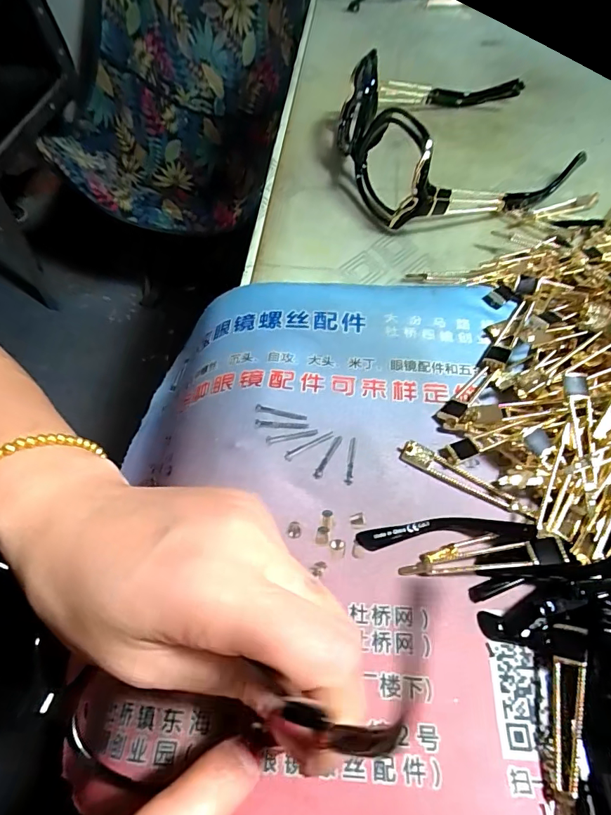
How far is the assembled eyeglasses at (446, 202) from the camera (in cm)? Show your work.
Endpoints: (353, 69), (570, 175)
Physical size: about 17.9 cm
Size in the image = sqrt((570 - 353)^2 + (175 - 69)^2) = 242 px
Focal length: about 450 px
Distance from the camera = focal length * physical size / size in the image = 450 * 17.9 / 242 = 33.3 cm
